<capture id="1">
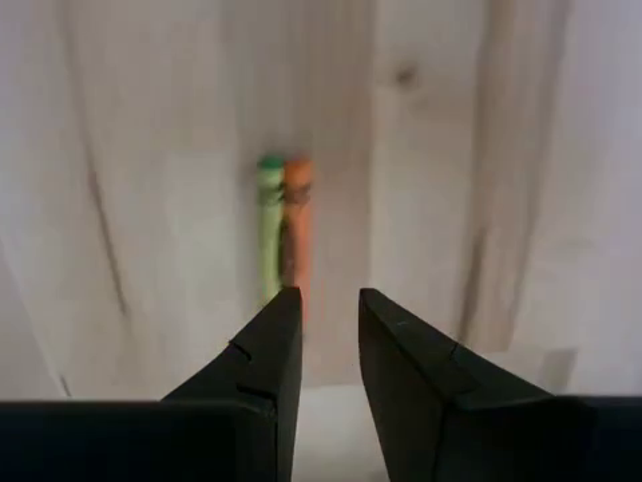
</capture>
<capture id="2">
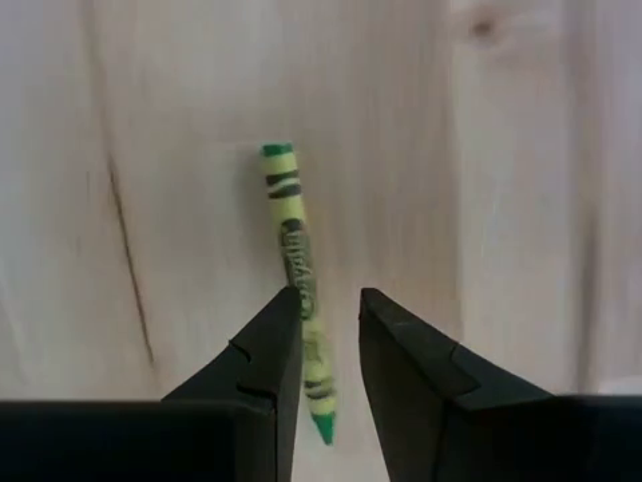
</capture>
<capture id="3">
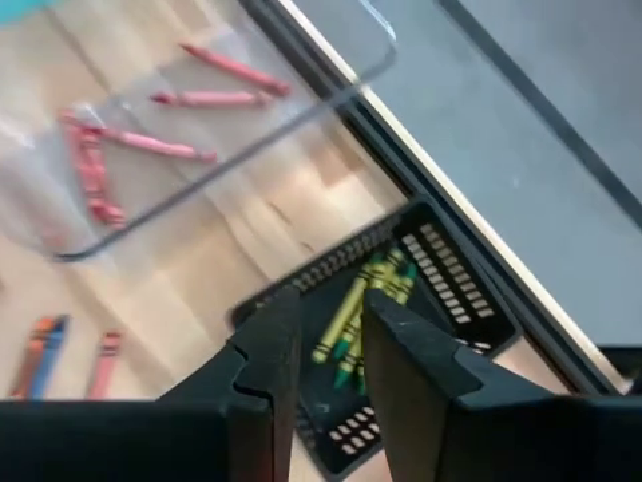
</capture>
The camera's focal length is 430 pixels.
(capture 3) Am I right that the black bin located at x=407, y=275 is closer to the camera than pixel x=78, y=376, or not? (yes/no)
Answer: No
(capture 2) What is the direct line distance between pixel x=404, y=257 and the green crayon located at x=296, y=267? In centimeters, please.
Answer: 3.2
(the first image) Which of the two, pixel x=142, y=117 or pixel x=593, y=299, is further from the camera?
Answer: pixel x=593, y=299
